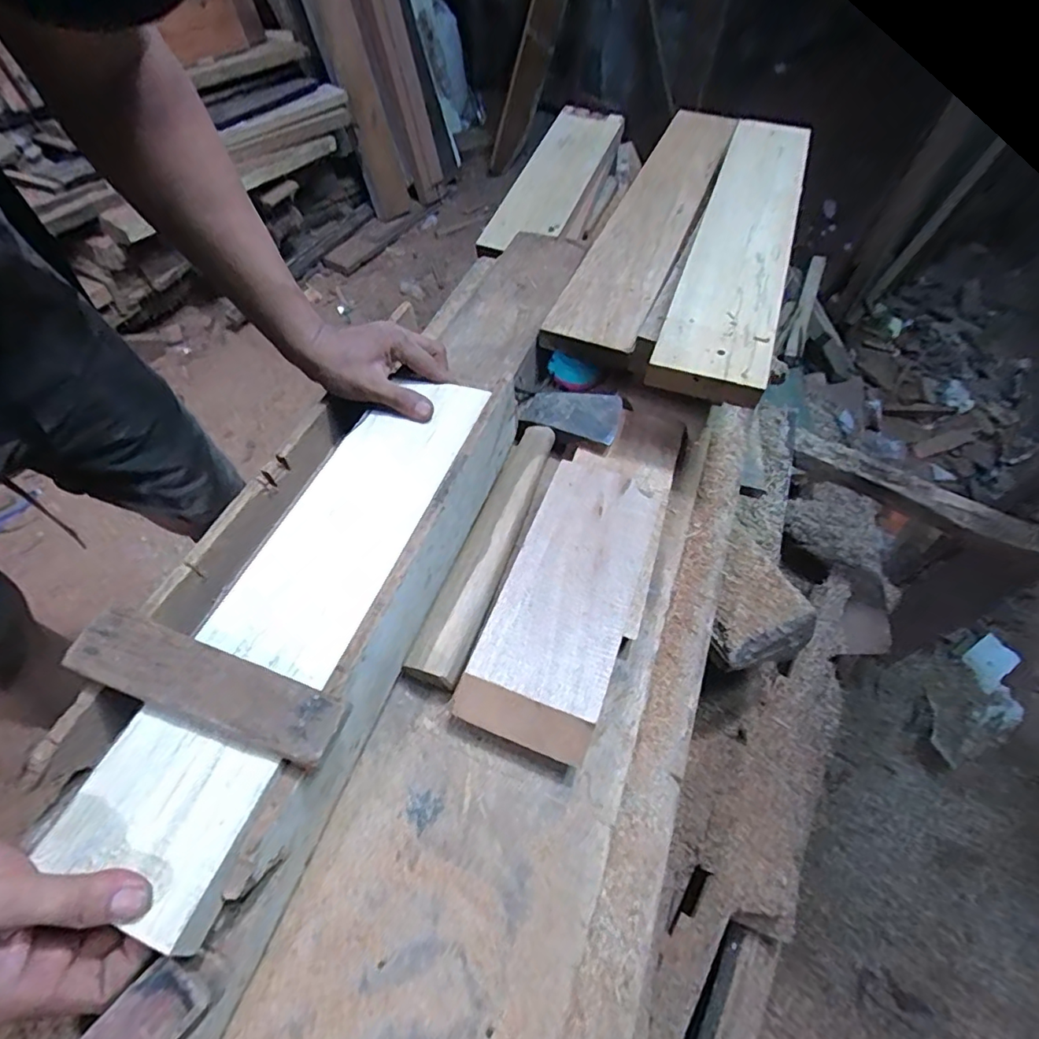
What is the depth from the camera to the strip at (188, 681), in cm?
34.5
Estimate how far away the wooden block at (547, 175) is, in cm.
84.7
